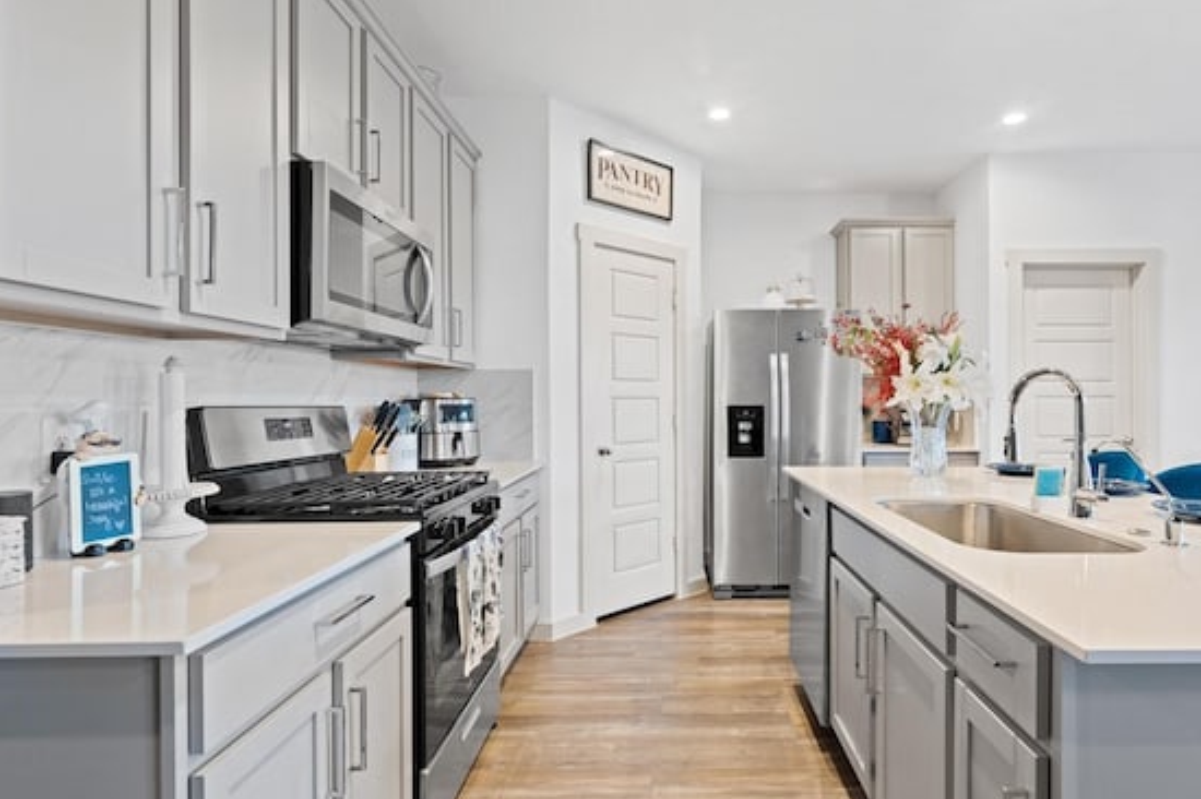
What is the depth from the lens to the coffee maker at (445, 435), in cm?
343.4
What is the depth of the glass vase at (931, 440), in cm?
283.2
